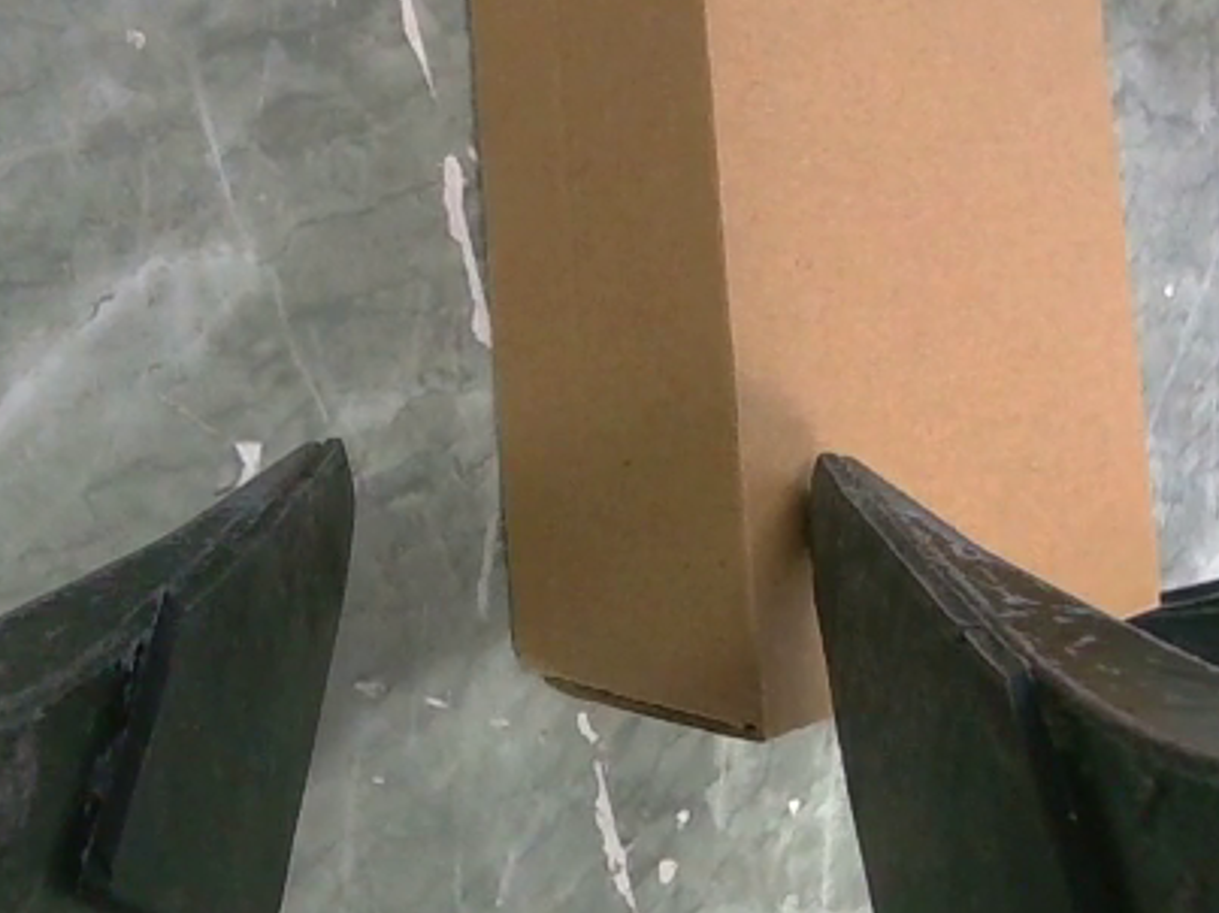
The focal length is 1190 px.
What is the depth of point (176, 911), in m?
0.096
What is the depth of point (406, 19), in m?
0.180
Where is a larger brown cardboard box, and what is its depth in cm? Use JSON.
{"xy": [806, 207], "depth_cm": 15.2}
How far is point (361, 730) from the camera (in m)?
0.167
